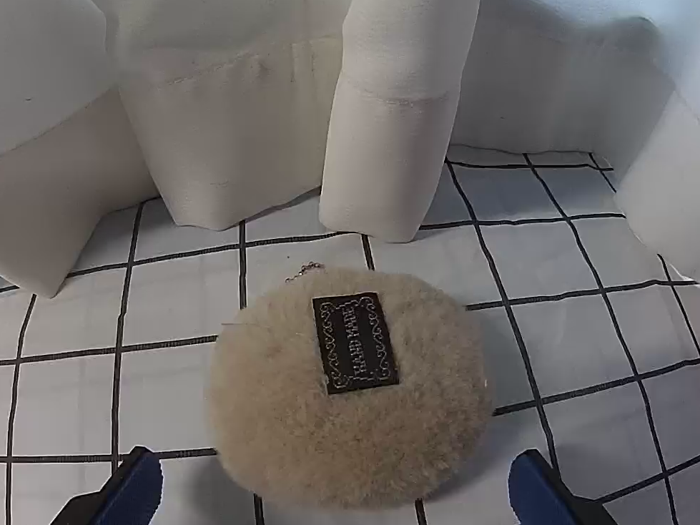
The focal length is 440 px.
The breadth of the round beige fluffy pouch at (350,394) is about 69 millimetres.
